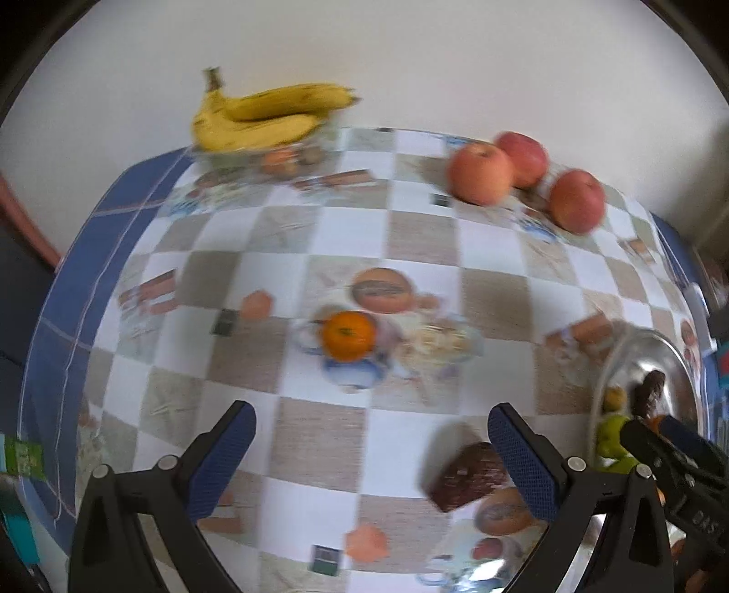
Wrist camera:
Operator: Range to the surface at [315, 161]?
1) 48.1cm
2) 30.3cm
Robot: 2
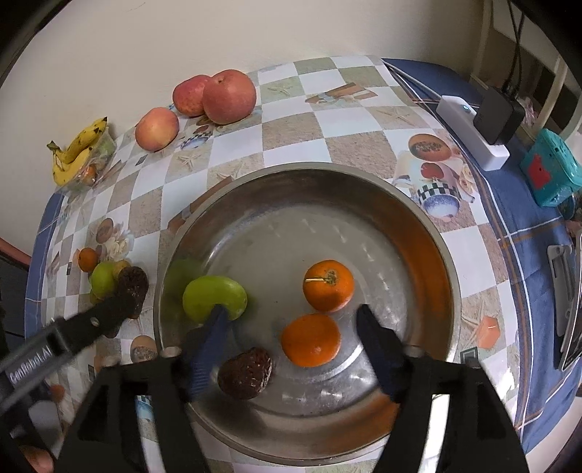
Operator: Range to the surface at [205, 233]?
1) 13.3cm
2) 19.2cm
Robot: 2
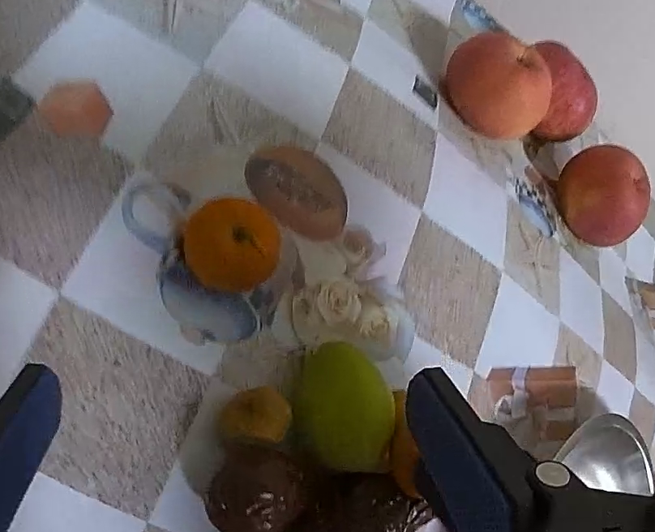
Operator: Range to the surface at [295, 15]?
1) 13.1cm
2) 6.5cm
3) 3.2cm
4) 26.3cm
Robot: 4
